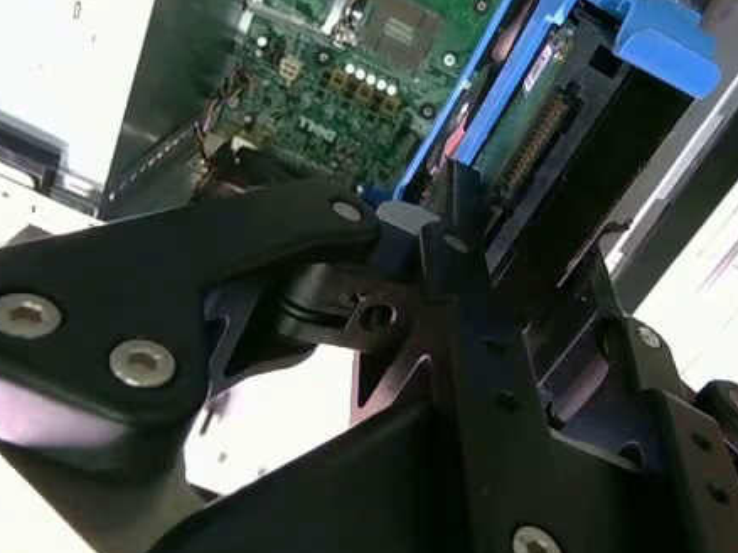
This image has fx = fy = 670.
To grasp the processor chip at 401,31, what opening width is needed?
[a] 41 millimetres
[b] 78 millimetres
a
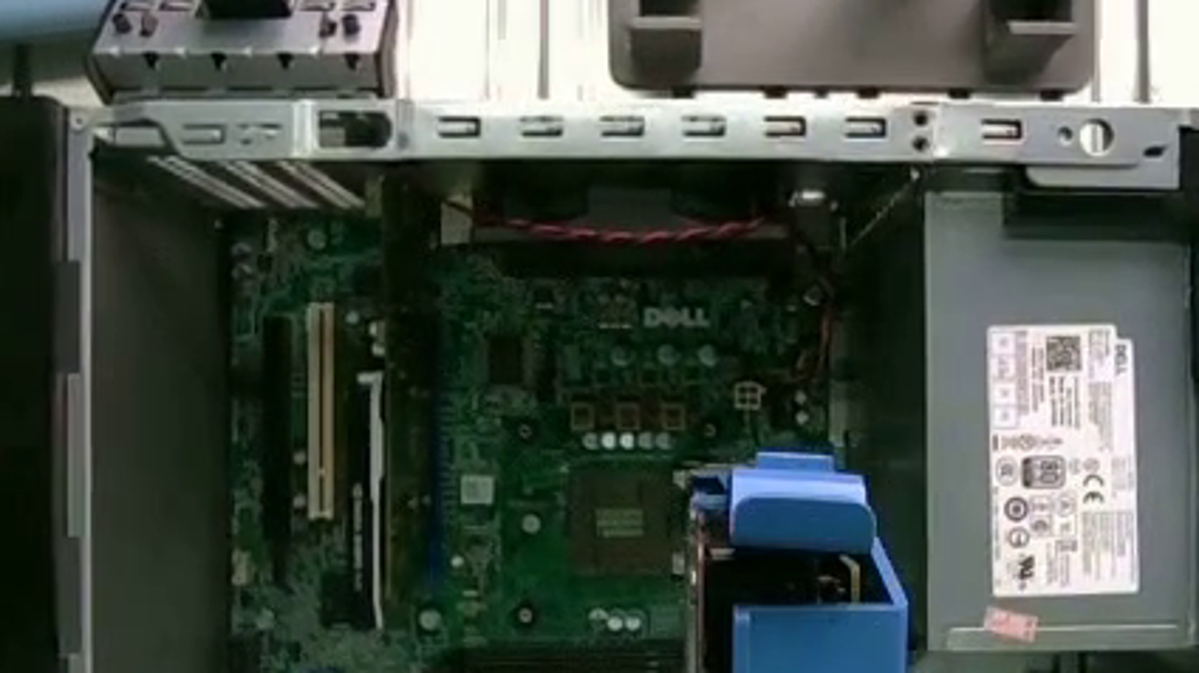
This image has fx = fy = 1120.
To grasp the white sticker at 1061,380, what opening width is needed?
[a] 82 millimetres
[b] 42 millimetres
b
